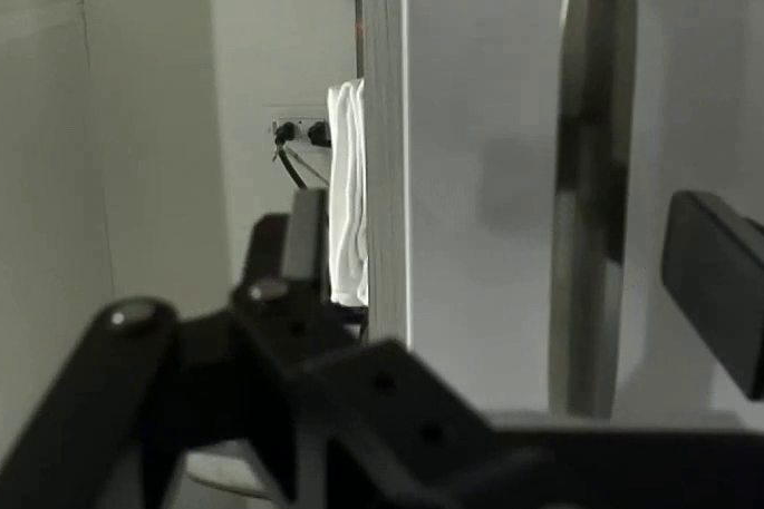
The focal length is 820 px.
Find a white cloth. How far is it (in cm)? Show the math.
Pixel: (345, 96)
Edges: (344, 83), (348, 305)
Span in the image = √((348 - 344)² + (305 - 83)²) = 222 px
Actual span ≈ 14.4 cm
Depth = focal length × actual span / span in the image = 820 × 14.4 / 222 = 53.2 cm
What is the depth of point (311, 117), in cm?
116.3
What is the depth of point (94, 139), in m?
1.165
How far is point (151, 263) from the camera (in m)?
1.227
